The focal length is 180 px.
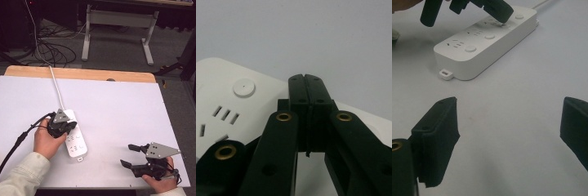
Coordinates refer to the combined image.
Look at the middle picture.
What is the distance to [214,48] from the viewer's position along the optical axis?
0.185 m

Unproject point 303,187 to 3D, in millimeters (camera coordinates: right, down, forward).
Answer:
(5, 46, 91)

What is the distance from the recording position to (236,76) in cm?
12.7

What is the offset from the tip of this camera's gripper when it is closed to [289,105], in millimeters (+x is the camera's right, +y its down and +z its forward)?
(-5, 8, -19)

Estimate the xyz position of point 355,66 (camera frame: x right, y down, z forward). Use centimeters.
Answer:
(6.2, -3.2, 17.9)

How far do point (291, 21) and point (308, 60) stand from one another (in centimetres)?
6.6

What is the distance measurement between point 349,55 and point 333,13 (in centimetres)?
7.5

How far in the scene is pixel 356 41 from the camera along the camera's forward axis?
0.200 m

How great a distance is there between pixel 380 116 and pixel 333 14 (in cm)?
14.6

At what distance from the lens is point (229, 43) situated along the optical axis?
0.189m

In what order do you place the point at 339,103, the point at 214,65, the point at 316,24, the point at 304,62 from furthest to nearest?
the point at 316,24, the point at 304,62, the point at 214,65, the point at 339,103

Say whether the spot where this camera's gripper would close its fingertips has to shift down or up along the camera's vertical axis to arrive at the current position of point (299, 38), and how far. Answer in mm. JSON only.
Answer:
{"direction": "up", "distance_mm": 63}

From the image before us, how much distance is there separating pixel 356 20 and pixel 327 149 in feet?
0.638

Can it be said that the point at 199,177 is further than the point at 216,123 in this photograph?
No

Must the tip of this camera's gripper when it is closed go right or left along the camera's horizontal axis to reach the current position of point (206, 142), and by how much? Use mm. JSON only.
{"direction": "left", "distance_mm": 54}

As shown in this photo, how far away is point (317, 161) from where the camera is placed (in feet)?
0.283

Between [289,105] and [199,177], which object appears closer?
[199,177]

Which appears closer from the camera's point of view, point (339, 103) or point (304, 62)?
point (339, 103)

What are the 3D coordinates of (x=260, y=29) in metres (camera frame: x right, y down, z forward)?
(-0.039, -0.079, 0.204)

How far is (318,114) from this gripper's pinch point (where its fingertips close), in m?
0.028

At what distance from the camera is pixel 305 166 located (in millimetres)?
85

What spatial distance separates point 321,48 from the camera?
19.1cm

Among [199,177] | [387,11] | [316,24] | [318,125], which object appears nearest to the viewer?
[199,177]

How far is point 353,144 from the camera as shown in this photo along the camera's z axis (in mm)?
62

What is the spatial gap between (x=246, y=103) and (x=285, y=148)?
6.4 cm

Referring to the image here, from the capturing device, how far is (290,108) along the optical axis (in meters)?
0.086
